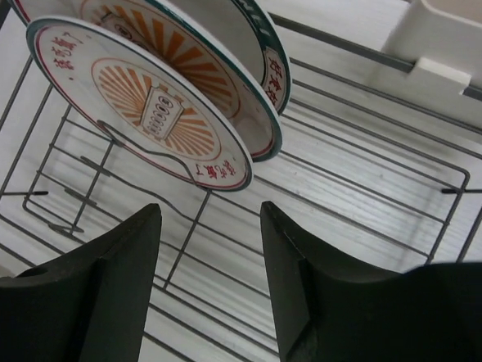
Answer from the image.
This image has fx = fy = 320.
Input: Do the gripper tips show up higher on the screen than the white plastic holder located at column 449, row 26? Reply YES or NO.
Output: NO.
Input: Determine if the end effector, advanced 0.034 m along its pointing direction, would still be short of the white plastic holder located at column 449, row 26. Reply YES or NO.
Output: YES.
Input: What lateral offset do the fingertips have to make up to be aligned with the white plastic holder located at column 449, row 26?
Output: 117 mm right.
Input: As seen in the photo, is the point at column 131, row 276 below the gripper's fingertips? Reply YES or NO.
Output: YES.
